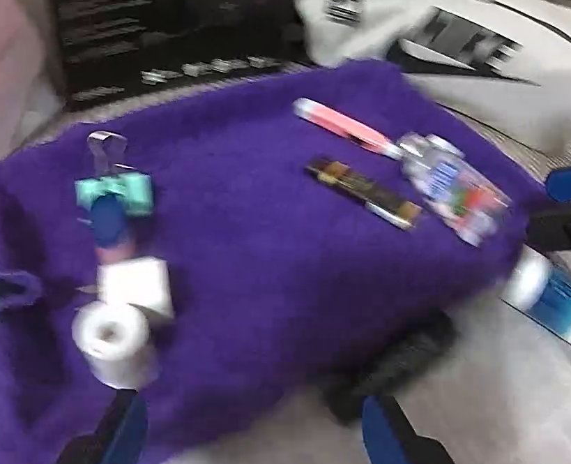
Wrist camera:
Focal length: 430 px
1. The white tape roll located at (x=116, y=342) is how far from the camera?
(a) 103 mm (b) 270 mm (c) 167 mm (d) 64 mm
c
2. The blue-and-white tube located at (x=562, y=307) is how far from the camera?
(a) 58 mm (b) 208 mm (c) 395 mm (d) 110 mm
b
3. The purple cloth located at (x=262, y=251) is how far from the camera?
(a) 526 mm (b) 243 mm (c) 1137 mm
b
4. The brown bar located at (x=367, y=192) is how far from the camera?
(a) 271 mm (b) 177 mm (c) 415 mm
a
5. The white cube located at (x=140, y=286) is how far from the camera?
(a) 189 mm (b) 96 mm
a
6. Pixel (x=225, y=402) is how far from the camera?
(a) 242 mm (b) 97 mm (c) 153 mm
c
